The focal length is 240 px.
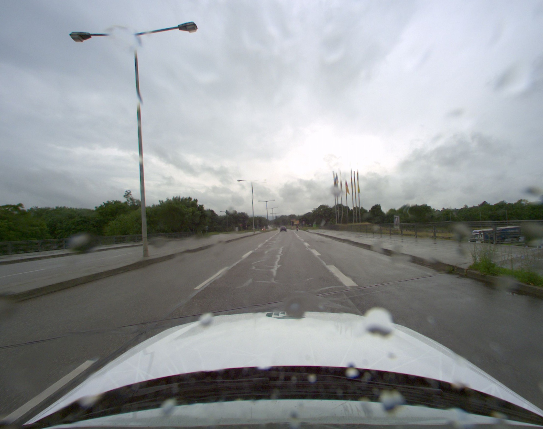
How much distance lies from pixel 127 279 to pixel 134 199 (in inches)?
2649

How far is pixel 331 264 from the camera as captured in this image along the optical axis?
836 centimetres

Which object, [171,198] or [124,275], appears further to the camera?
[171,198]

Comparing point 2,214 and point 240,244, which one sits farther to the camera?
point 2,214

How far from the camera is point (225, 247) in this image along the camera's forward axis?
16696 millimetres

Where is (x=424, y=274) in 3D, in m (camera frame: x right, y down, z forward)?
(4.17, 1.62, 6.24)

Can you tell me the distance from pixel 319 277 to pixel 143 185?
9099 millimetres

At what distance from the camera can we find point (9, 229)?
55149 millimetres

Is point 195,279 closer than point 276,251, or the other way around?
point 195,279

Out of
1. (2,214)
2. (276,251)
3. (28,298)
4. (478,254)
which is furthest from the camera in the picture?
(2,214)

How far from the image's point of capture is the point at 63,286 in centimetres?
618

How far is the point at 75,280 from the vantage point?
6.58 m

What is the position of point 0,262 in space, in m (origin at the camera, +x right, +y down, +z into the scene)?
(-16.83, 2.97, 15.44)

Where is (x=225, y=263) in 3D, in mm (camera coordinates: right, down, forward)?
(-1781, 1890, 9224)

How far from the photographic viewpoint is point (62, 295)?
5.36 meters

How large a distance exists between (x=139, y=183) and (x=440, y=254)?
1272 centimetres

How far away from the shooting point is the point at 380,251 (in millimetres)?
12068

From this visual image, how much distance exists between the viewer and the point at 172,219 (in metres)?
51.4

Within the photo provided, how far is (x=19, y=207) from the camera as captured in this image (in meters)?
57.6

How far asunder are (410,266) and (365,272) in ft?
6.60

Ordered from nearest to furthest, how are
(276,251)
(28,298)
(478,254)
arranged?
(28,298)
(478,254)
(276,251)

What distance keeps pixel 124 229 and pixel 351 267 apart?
61361 millimetres

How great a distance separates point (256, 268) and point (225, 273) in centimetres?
114
